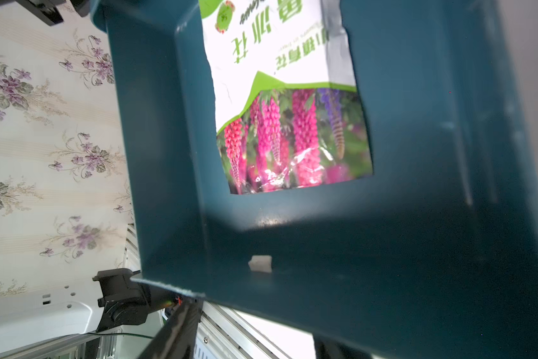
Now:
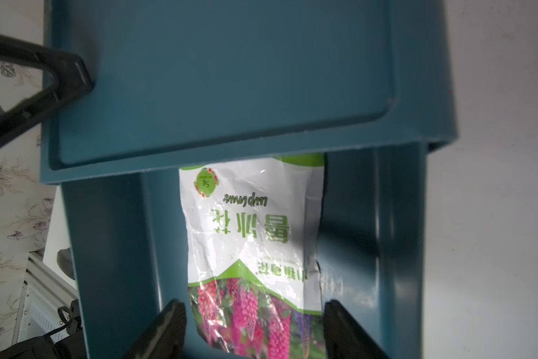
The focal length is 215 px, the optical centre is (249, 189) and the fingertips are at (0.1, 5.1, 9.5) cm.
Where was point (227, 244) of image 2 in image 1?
[247, 66]
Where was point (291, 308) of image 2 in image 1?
[315, 90]
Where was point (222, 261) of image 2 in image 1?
[244, 92]
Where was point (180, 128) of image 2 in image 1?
out of view
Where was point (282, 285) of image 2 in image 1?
[303, 67]
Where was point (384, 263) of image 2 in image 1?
out of view
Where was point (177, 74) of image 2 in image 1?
out of view
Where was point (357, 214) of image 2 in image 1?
out of view
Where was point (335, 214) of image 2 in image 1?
out of view
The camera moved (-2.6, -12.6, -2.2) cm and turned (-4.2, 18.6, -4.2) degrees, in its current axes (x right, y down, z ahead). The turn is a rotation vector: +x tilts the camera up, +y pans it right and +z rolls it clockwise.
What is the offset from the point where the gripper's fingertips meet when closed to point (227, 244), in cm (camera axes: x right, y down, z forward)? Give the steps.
Match in image 1: (247, 66)
Lens distortion: small
With the camera's turn undone = (247, 66) rotated by (4.2, -18.6, 4.2) degrees = (183, 34)
Parallax in y = 34 − 244 = -210 px
Pixels from centre = 34 − 189 = -155 px
Depth = (focal length × move down − pixels from centre × move ahead) / parallax = (215 × (-12.6) − (-155) × (-2.2)) / (-210) = (-2709 − 341) / (-210) = -3050 / (-210) = 14.5 cm
Right of the camera ≈ -1.5 cm
Down from the camera ≈ 3.5 cm
Offset = (right, down, depth) − fingertips = (-1.5, 3.5, 14.5) − (0.1, 5.1, 9.5) = (-1.6, -1.6, 5.0) cm
If I closed now, would that point be between the fingertips? no
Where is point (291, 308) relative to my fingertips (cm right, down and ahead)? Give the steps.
Match in image 1: (315, 90)
Lens distortion: small
With the camera's turn undone = (315, 90) rotated by (4.2, -18.6, 4.2) degrees = (252, 78)
Parallax in y = 78 − 308 = -230 px
Pixels from centre = 78 − 189 = -111 px
Depth = (focal length × move down − pixels from centre × move ahead) / parallax = (215 × (-12.6) − (-111) × (-2.2)) / (-230) = (-2709 − 244.2) / (-230) = -2953.2 / (-230) = 12.8 cm
Right of the camera ≈ 2.5 cm
Down from the camera ≈ 6.6 cm
Offset = (right, down, depth) − fingertips = (2.5, 6.6, 12.8) − (0.1, 5.1, 9.5) = (2.4, 1.5, 3.3) cm
If I closed now, would that point be between the fingertips? no
